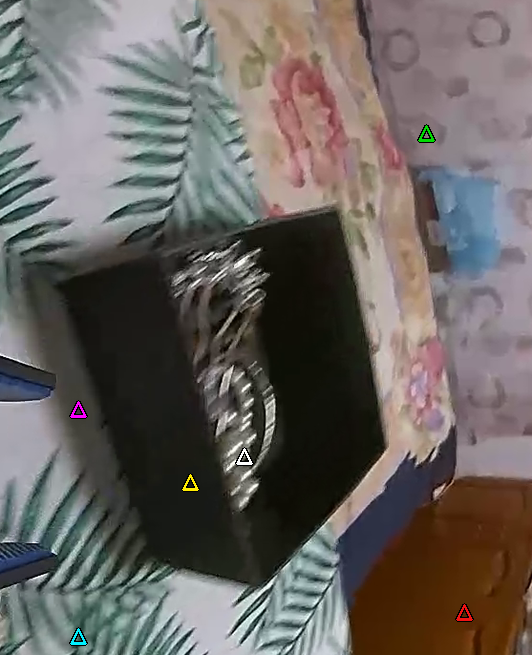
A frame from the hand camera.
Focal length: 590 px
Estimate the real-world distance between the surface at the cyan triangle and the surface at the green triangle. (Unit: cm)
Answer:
203.6
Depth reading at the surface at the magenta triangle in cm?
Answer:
21.3
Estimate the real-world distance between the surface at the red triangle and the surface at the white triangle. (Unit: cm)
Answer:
154.8
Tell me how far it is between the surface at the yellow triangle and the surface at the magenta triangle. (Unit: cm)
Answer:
5.2
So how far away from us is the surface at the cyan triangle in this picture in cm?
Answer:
19.7
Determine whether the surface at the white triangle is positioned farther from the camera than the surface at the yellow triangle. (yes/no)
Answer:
Yes
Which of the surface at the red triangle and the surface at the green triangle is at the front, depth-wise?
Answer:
surface at the red triangle
